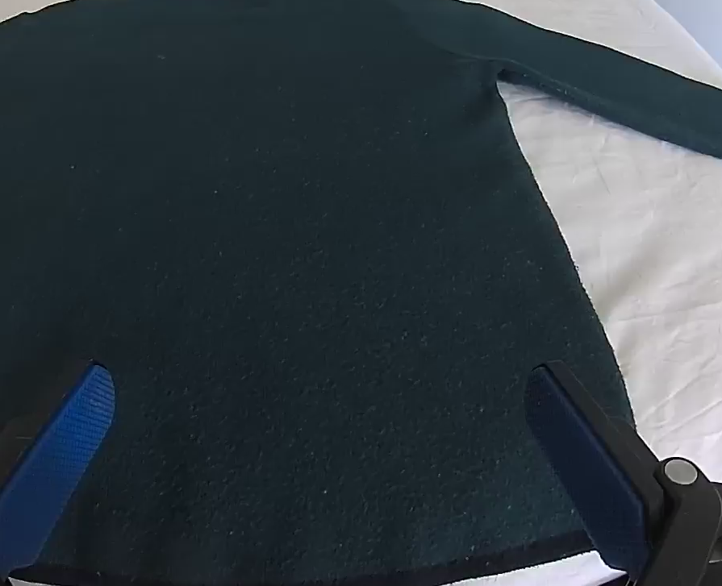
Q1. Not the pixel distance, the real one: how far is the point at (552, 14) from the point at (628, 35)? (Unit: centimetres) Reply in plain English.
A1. Straight-line distance, the point at (552, 14) to the point at (628, 35): 14.0 cm.

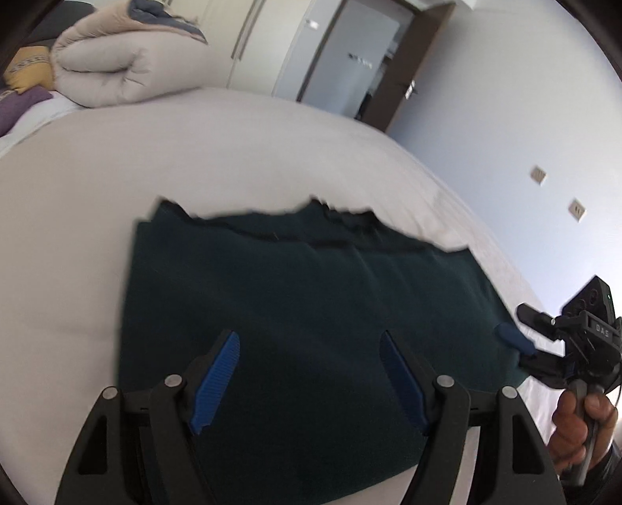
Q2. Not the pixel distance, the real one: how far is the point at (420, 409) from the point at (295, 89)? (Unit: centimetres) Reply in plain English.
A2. Straight-line distance, the point at (420, 409) to the point at (295, 89): 283.2 cm.

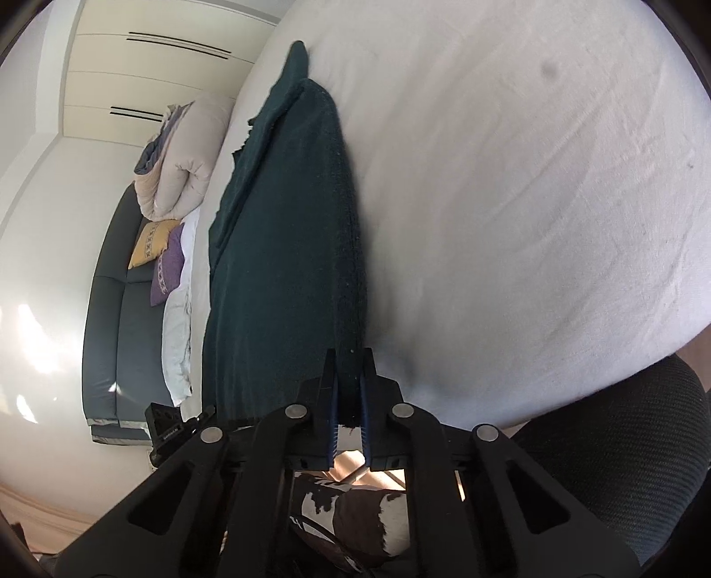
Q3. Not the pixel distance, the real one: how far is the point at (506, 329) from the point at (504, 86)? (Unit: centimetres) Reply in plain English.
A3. Straight-line distance, the point at (506, 329) to the point at (504, 86): 10.1 cm.

